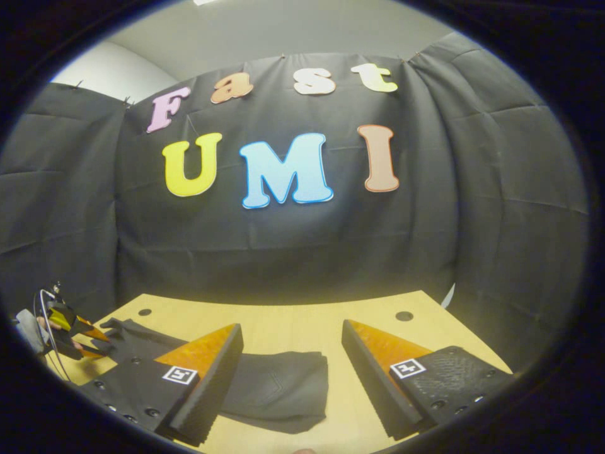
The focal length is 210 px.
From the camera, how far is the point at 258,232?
2.372 ft

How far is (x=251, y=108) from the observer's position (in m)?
0.696

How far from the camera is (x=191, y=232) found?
2.430 feet

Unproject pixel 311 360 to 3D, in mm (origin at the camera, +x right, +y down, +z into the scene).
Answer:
(24, 304, 319)

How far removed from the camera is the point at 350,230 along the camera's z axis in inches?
28.62

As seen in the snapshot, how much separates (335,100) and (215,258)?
35.17 inches

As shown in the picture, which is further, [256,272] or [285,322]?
[256,272]

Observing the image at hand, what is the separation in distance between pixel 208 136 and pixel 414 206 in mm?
918

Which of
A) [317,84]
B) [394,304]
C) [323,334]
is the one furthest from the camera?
[317,84]

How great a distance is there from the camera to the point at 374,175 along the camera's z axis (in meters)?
0.701

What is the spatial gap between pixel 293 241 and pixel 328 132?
0.487m

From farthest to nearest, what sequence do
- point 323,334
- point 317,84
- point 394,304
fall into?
point 317,84 > point 394,304 > point 323,334

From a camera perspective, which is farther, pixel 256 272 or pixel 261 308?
pixel 256 272

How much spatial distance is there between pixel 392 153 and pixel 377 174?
136 millimetres

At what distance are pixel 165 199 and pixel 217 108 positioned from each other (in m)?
0.529

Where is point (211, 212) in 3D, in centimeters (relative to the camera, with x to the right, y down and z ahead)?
(-35.7, -6.8, 73.0)

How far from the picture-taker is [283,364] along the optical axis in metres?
0.307

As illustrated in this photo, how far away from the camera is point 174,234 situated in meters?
0.747

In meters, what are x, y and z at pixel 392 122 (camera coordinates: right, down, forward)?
(0.397, -0.509, 0.694)

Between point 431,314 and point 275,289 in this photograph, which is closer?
point 431,314

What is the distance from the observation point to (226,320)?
504 millimetres

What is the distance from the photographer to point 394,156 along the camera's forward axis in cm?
70.7

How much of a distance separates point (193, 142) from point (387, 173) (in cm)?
82.8
